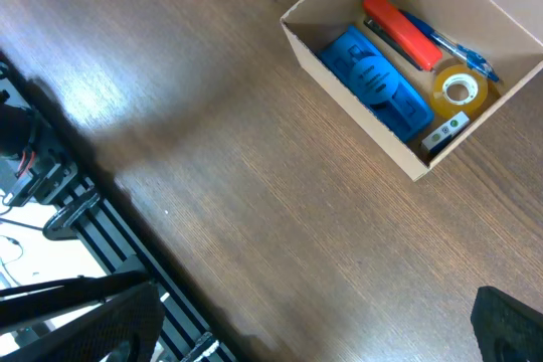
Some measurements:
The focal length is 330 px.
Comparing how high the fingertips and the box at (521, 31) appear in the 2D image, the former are lower.
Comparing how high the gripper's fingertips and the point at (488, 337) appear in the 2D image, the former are higher.
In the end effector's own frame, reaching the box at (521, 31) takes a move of 17 cm to the right, 7 cm up and 22 cm forward.
